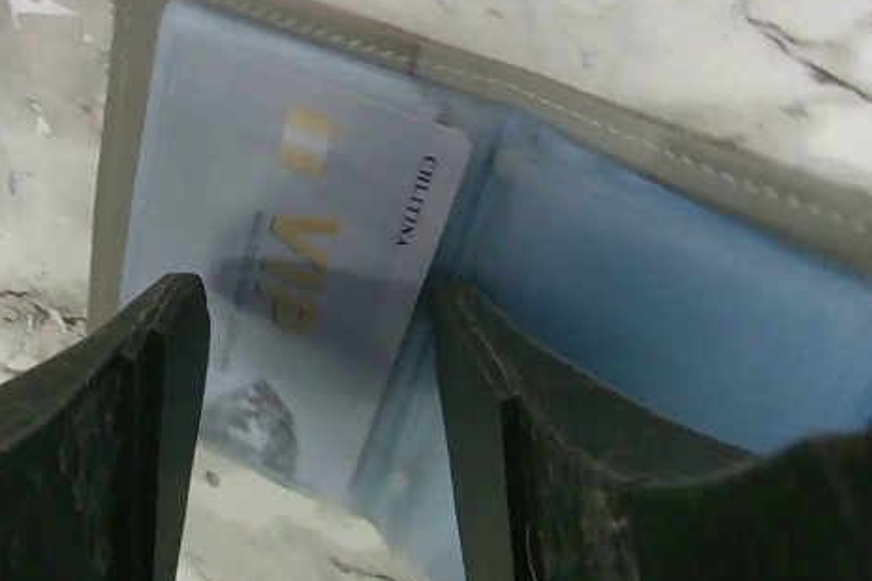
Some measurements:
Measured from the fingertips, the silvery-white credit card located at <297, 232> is 14 mm away.
